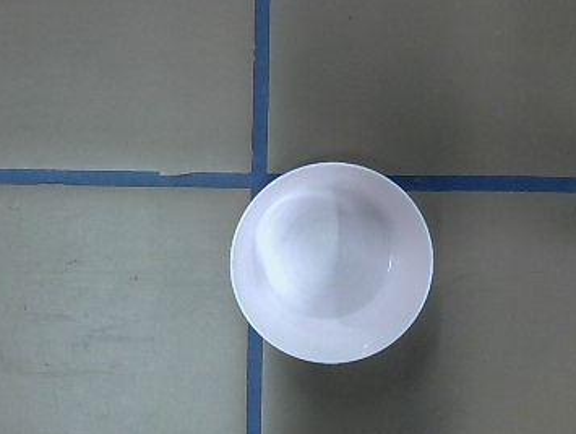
[request] What's the distance between the spot at pixel [205, 363] and the spot at pixel [328, 260]? Measure in centimeters. Roughly is fine. Number only.
[reply] 11
[request] How far does the spot at pixel [391, 85] lie from the point of view of this shot? Measure in centimeters. Roughly is fine. Number only.
[reply] 48
[request] Distance of the spot at pixel [565, 0] from camera < 20 cm?
[reply] no
[request] From the camera, how far is the spot at pixel [205, 363]? Measure in centimeters. Roughly is fine. Number only.
[reply] 49
